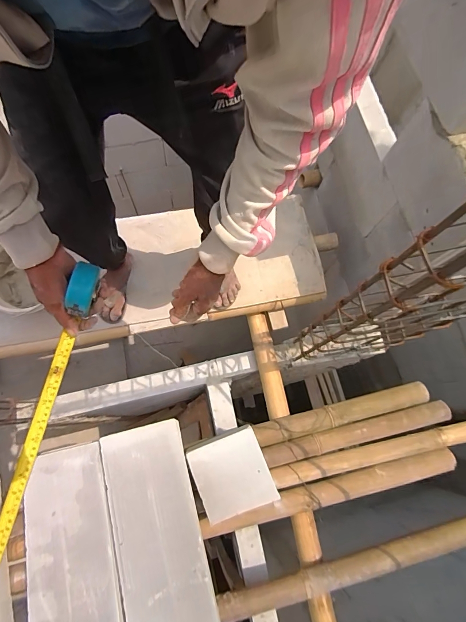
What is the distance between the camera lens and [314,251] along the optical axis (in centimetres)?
117.9

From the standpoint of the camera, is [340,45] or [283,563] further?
[283,563]

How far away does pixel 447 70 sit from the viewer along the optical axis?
2.417ft

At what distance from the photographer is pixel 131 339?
284.7cm

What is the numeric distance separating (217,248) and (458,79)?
65.7 cm

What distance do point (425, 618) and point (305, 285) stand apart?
1548mm

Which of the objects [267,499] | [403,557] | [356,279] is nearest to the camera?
[267,499]

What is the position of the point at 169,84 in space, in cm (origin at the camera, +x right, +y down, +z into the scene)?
(-9.3, -32.6, 48.0)

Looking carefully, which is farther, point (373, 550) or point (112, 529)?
point (373, 550)

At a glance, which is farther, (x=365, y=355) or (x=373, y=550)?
(x=365, y=355)

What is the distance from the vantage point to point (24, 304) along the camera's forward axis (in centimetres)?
99.7

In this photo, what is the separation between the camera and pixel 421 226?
2.932ft

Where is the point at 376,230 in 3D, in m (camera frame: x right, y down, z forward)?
(0.448, -0.251, 1.078)

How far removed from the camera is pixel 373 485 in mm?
991

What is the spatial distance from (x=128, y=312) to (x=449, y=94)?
0.98 m

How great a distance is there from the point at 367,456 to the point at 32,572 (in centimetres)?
94.7

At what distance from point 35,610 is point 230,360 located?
830 mm

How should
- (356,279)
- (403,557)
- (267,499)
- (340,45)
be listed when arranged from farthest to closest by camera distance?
(356,279), (403,557), (267,499), (340,45)

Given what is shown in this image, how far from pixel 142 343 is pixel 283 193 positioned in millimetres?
2636

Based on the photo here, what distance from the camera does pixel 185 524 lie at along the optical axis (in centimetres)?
77.7

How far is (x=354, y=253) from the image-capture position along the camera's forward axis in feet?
3.98

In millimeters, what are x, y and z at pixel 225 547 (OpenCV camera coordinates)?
(-39, 1166, 1570)

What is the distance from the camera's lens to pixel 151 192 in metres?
2.05
